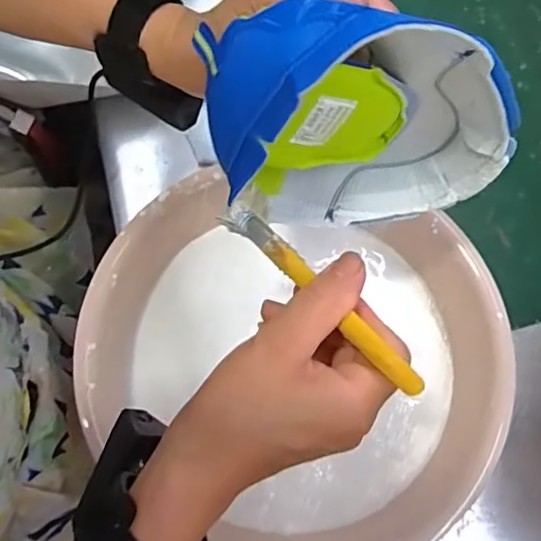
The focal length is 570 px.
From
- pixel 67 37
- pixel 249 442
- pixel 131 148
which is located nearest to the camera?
pixel 249 442

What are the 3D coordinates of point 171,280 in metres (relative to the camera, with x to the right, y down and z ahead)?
(-0.083, 0.008, 0.479)

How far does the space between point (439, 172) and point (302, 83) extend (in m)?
0.14

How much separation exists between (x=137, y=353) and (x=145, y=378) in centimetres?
2.2

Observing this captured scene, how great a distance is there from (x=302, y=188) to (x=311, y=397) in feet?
0.51

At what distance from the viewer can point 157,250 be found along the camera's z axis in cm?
45.6

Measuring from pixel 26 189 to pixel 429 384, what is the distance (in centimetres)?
46.9

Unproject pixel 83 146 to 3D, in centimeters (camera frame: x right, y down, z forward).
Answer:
(-21.4, -14.3, 65.0)

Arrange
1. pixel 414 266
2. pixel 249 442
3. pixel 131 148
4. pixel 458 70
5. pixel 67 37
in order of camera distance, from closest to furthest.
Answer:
pixel 249 442, pixel 458 70, pixel 67 37, pixel 414 266, pixel 131 148

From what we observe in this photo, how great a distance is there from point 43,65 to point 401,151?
1.407 feet

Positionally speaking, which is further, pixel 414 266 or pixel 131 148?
pixel 131 148

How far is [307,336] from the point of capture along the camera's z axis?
0.26 metres

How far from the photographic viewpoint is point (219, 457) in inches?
9.76

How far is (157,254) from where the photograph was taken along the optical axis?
0.46 m

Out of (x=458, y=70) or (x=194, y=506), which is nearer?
(x=194, y=506)

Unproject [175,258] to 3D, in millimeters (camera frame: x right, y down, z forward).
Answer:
(-81, -10, 481)

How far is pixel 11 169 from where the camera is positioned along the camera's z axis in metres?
0.61

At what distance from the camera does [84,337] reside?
0.40 meters

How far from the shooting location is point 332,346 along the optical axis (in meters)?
0.30

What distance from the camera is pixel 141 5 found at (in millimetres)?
332

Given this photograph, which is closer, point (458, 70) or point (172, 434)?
point (172, 434)

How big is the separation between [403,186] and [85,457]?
0.34 meters

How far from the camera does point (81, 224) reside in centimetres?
63.7
